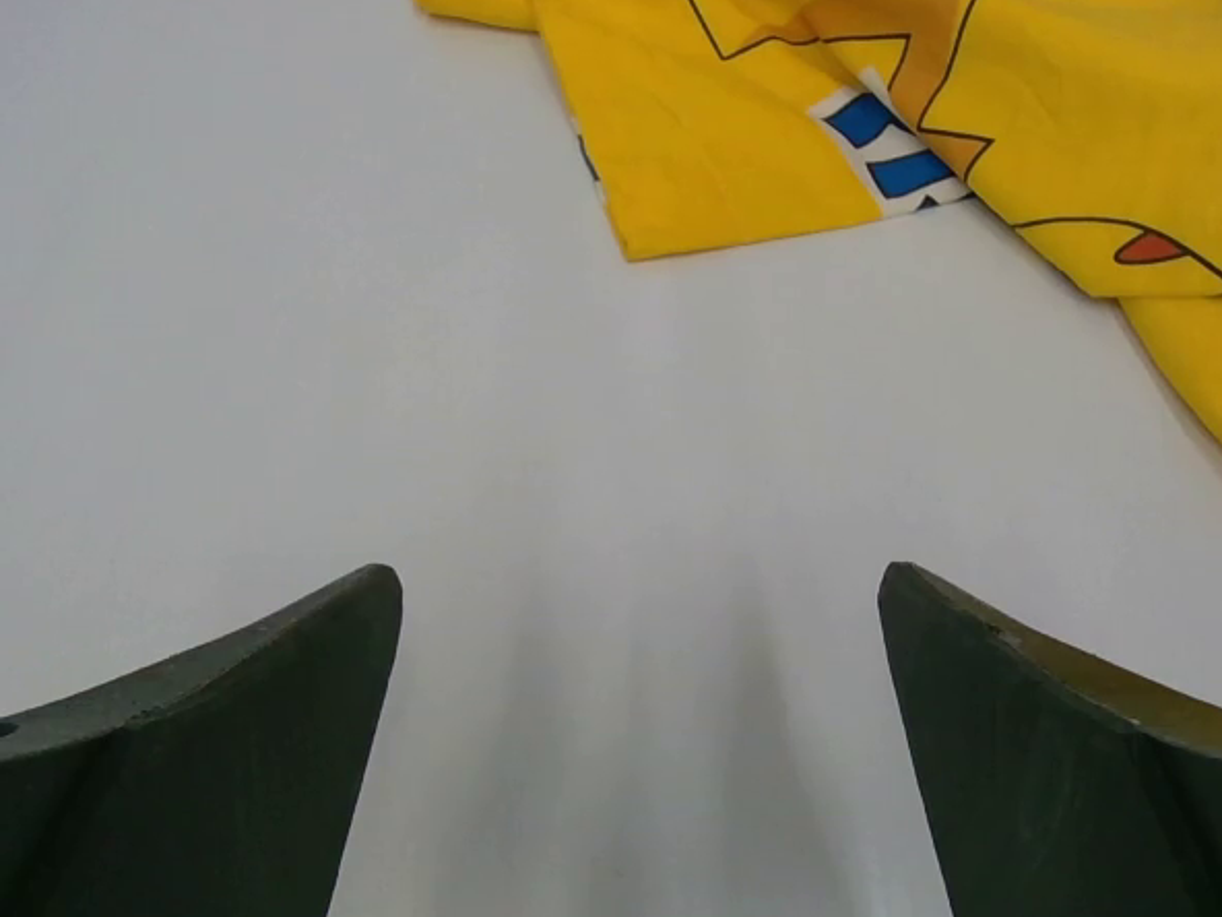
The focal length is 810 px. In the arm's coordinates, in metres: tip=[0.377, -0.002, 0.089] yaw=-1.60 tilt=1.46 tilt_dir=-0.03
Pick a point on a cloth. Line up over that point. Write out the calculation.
Cloth: pixel (1130, 116)
Going straight down, the gripper lands at: (641, 706)
Gap right in the image: about 0.160 m
Gap up in the image: about 0.178 m
Image right, in the arm's axes = (cos(yaw), sin(yaw)) = (cos(-1.60), sin(-1.60)) = (-0.029, -1.000)
Image up, in the arm's axes = (-sin(yaw), cos(yaw)) = (1.000, -0.029)
Move = gap right * image right + gap up * image up = 0.160 * (-0.029, -1.000) + 0.178 * (1.000, -0.029) = (0.173, -0.165) m
Goal = tip + move = (0.377, -0.002) + (0.173, -0.165) = (0.550, -0.167) m
Distance to move = sqrt(0.173^2 + (-0.165)^2) = 0.239 m
Lined up before the move (within 0.02 m)? 0.239 >= 0.02, so no
